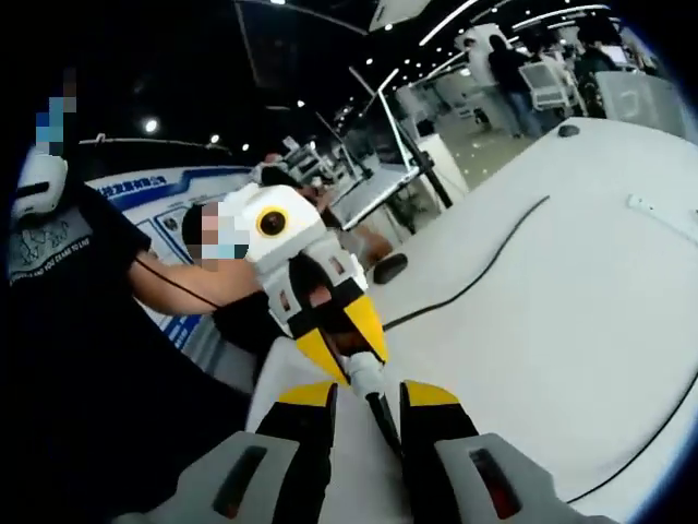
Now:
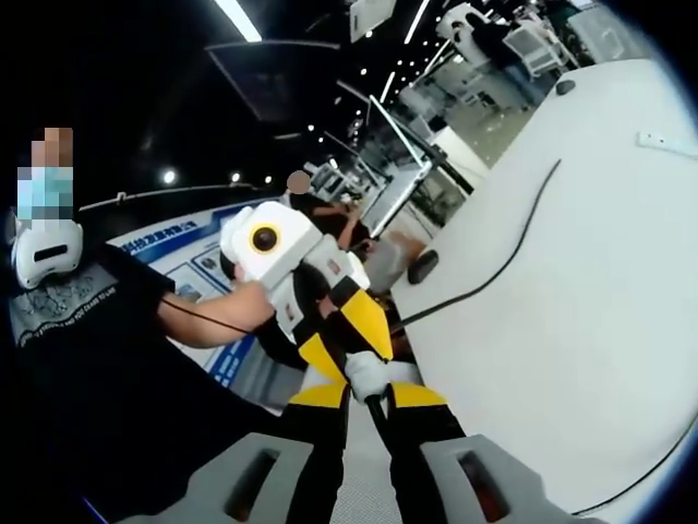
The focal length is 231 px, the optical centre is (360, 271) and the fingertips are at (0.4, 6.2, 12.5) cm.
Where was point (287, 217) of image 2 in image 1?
[298, 205]
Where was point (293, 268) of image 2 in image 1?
[291, 256]
